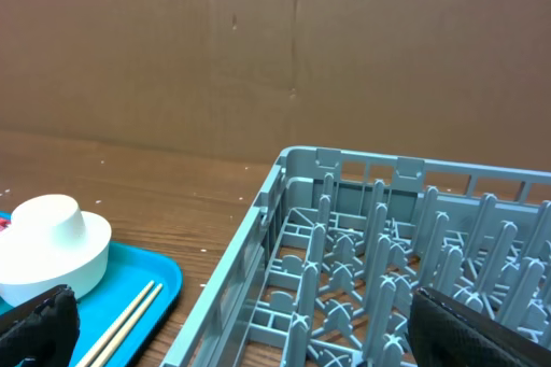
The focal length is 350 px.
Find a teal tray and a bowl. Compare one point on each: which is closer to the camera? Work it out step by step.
Teal tray: at (136, 265), depth ≈ 38.8 cm
Bowl: at (47, 253), depth ≈ 31.9 cm
Comparison: 31.9 < 38.8
Closer: bowl
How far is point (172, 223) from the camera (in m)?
0.473
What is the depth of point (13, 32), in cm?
71.0
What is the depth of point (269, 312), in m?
0.307
